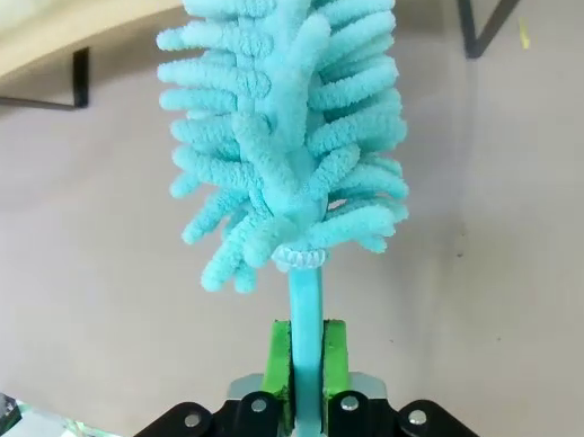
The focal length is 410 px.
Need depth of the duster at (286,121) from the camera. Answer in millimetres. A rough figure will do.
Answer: Roughly 102mm.
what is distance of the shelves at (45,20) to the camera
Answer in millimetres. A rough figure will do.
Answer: The shelves at (45,20) sits about 222mm away.
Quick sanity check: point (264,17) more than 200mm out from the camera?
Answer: no
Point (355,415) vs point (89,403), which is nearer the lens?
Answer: Point (355,415), it seems.
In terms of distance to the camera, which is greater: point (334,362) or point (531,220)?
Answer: point (531,220)
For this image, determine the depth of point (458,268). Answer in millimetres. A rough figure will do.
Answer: Estimated at 339mm.
